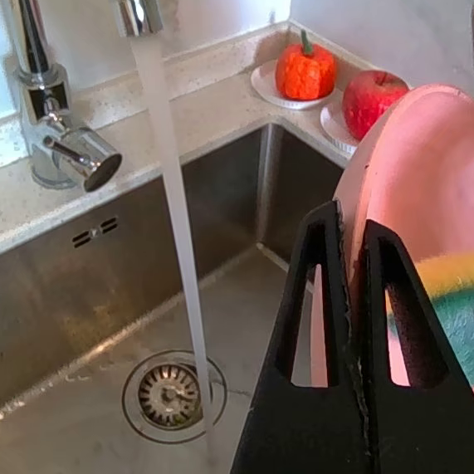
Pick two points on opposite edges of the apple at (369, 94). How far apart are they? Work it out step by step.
True span ≈ 7.1 cm
Edges: (345, 120), (390, 74)
Apparent span = √((390 − 345)² + (120 − 74)²) = 64 px
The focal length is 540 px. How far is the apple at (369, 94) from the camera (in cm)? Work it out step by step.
Distance from the camera = focal length × true span / apparent span = 540 × 7.1 / 64 = 59.9 cm
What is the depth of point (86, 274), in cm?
59.0
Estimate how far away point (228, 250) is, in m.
0.779
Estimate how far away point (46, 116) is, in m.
0.474
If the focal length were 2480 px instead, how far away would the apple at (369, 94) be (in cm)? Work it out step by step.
Distance from the camera = focal length × true span / apparent span = 2480 × 7.1 / 64 = 275.1 cm
